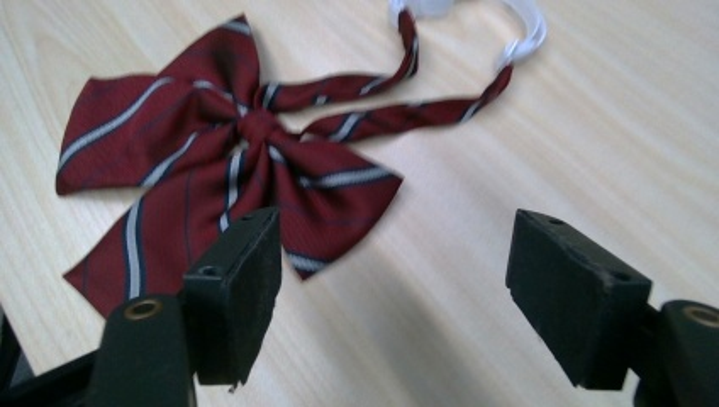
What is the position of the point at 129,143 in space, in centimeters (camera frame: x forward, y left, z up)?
(16.2, 10.1, 2.7)

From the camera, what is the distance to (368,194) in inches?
5.97

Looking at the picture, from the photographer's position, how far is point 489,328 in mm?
144

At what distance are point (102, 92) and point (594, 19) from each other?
9.81 inches

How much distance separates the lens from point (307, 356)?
0.143 m

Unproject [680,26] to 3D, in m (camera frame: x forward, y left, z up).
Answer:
(0.187, -0.164, 0.090)

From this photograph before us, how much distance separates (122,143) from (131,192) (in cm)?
2.2

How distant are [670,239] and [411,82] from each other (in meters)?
0.132

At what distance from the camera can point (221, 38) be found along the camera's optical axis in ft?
0.586

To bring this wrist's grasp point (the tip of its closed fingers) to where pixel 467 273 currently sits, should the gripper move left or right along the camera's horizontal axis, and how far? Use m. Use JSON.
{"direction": "right", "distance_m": 0.036}

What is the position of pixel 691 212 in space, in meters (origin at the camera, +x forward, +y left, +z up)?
(0.158, -0.143, -0.004)

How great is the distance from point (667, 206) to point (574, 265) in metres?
0.126

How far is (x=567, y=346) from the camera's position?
0.245ft

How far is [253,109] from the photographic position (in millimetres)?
167

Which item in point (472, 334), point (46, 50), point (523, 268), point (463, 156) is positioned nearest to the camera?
point (523, 268)

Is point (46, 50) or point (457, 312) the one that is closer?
point (457, 312)

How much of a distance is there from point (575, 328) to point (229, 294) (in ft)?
0.218

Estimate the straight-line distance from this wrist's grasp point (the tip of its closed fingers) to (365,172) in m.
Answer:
0.045

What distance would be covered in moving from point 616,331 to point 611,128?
139 mm

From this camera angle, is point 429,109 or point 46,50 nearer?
point 429,109

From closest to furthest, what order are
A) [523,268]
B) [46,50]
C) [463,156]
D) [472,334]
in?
[523,268]
[472,334]
[463,156]
[46,50]

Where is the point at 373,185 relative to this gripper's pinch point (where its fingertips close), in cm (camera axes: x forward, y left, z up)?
(4.0, 0.3, 1.4)

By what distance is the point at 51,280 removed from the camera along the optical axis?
153 mm

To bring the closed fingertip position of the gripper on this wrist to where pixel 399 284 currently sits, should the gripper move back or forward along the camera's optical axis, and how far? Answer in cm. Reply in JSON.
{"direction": "forward", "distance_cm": 3.8}

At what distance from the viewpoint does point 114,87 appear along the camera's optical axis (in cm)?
17.6

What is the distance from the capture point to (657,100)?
0.175 meters
